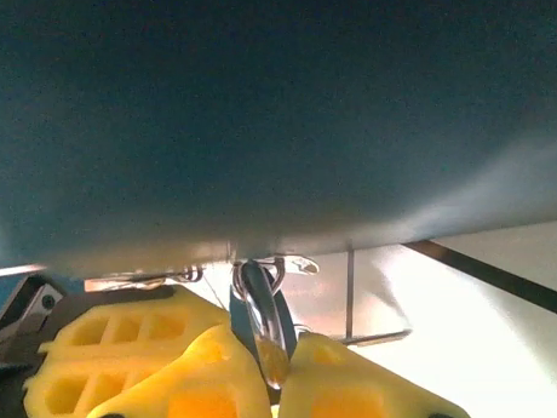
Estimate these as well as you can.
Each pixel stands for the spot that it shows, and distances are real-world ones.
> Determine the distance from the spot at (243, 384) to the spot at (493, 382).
5.7 cm
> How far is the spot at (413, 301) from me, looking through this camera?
12.4 cm
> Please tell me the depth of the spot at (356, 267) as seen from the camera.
15.0 cm
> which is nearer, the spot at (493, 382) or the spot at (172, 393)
the spot at (172, 393)
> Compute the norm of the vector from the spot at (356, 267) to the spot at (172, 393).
8.9 cm
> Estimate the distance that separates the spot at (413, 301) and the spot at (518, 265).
3.6 cm
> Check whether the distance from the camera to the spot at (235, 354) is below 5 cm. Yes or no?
no
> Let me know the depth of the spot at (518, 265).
9.1 cm
